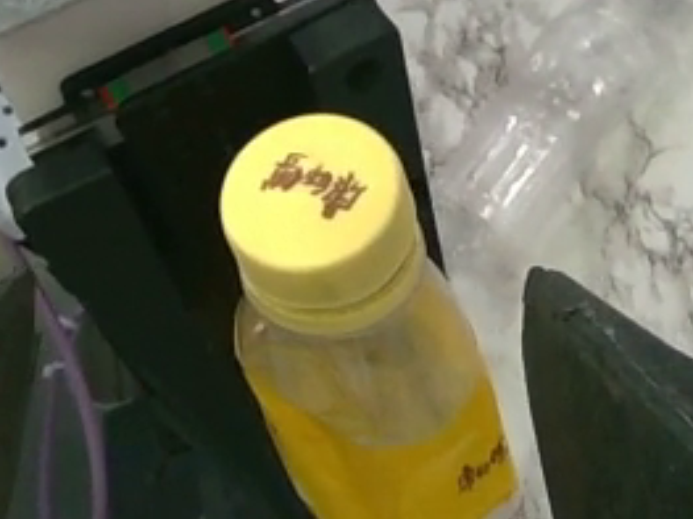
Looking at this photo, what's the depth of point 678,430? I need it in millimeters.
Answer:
88
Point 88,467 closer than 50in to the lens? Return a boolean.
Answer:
true
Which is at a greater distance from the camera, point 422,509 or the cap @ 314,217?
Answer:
point 422,509
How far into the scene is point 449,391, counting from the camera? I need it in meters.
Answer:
0.191
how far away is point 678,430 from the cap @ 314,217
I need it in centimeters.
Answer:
8.0
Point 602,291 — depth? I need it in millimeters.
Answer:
536
